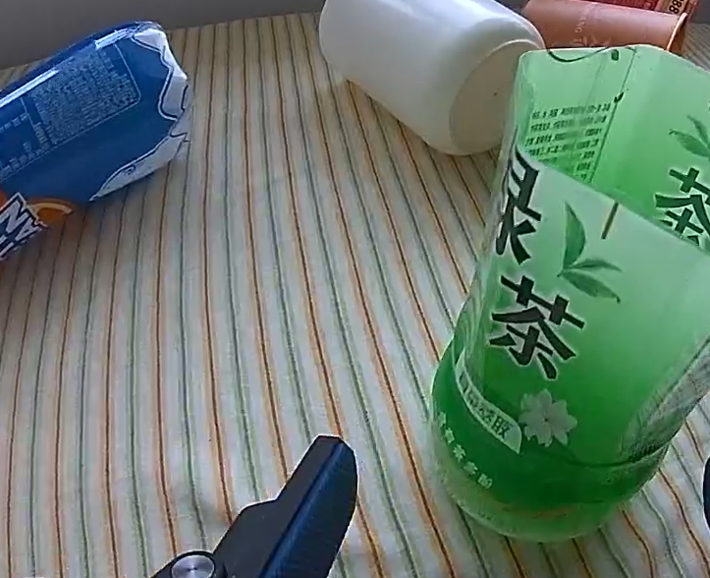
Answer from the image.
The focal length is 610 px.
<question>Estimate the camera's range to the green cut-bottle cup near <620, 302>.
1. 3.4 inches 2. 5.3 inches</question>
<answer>1</answer>
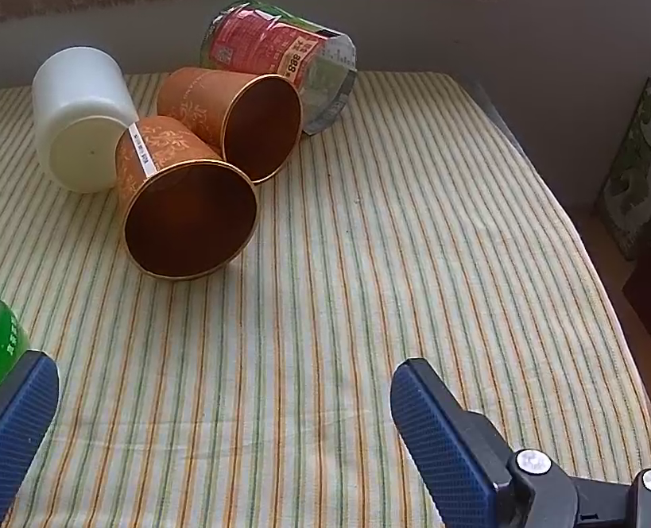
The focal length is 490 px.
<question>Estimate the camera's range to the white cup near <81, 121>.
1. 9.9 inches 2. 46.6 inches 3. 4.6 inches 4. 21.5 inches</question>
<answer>1</answer>
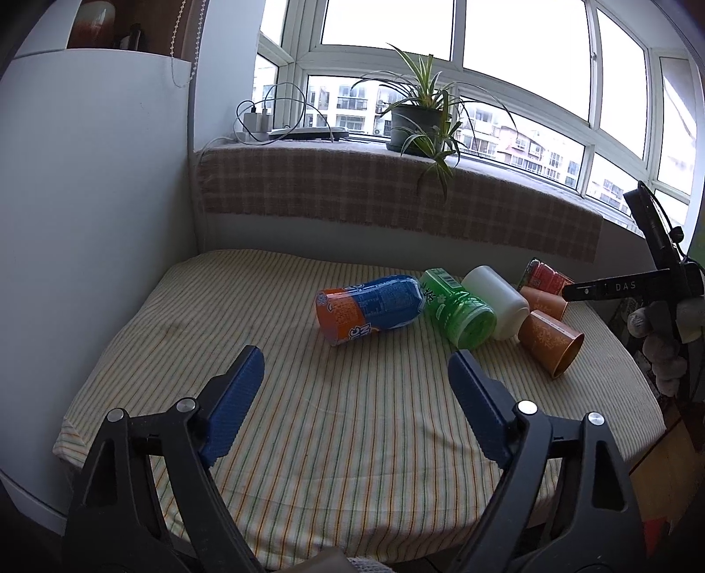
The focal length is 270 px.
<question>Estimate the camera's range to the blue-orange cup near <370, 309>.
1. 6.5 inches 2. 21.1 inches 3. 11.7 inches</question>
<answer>3</answer>
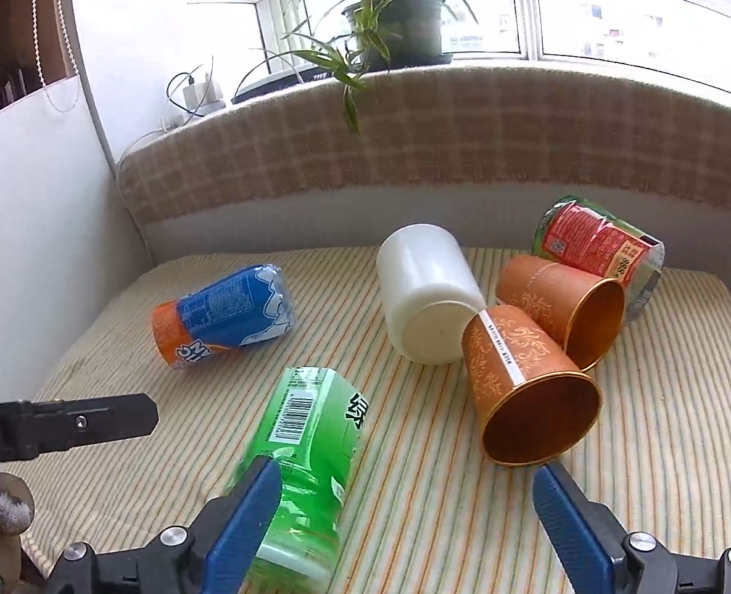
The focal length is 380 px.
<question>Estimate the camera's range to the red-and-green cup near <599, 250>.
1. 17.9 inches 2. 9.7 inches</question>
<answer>2</answer>
